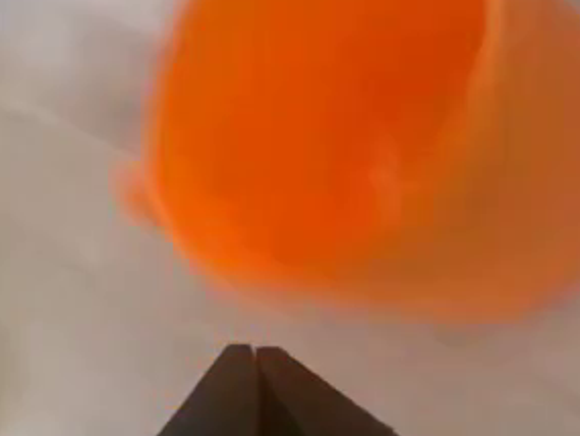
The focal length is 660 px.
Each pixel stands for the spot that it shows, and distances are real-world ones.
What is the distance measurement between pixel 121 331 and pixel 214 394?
18.0 cm

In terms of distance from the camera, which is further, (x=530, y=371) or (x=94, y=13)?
(x=94, y=13)

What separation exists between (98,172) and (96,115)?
0.082 feet

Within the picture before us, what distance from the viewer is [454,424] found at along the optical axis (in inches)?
7.85

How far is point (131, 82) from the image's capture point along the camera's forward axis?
0.27 m

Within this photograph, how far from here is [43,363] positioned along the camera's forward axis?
0.26 metres

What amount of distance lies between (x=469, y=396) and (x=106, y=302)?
13.8 cm

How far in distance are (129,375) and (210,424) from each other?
18.6 centimetres

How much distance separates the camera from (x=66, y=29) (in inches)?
11.40

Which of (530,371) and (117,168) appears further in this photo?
(117,168)

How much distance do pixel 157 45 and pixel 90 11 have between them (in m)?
0.04

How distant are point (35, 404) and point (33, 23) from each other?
17.2 cm

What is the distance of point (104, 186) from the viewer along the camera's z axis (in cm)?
26.6

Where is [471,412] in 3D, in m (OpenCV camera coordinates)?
(0.052, 0.057, 0.198)

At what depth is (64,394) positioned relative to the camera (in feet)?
0.84

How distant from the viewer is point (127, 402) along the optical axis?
24.5cm

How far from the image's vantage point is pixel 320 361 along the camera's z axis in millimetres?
218

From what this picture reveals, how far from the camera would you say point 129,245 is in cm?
25.6

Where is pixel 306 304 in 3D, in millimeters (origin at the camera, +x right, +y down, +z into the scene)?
(5, 29, 223)

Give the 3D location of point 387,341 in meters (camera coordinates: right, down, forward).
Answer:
(0.030, 0.039, 0.211)
